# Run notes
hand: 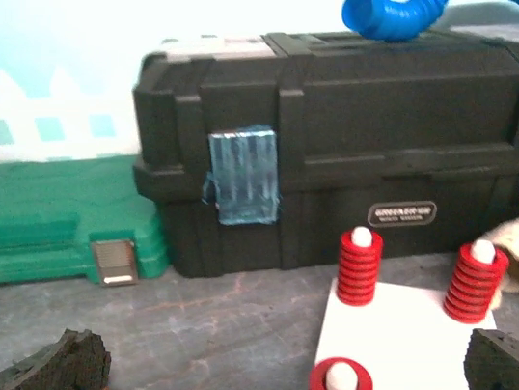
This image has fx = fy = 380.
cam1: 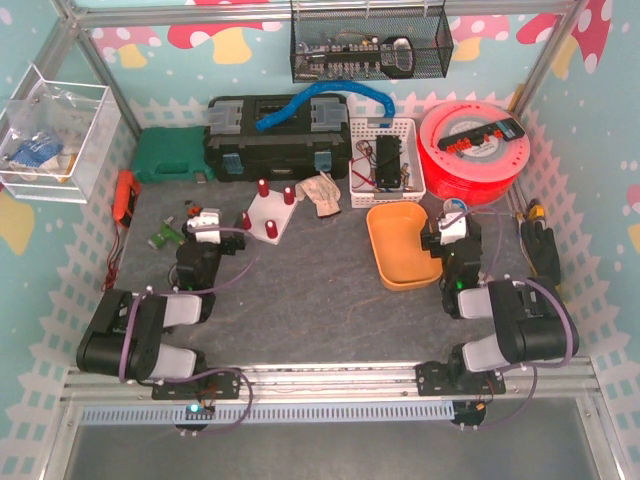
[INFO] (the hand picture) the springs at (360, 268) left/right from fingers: Right 51 millimeters
